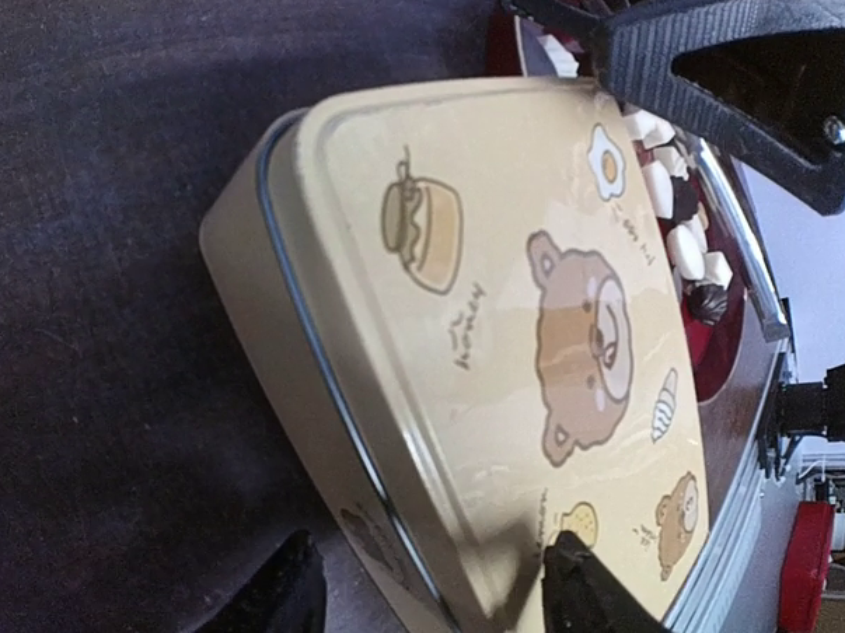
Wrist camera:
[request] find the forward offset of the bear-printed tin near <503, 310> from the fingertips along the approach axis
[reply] 0.8 inches
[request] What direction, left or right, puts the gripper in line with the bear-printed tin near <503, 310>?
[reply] Right
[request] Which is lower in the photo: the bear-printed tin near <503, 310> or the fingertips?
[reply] The fingertips
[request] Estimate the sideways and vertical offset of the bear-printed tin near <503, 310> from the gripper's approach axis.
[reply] 0.5 inches right / 2.0 inches up
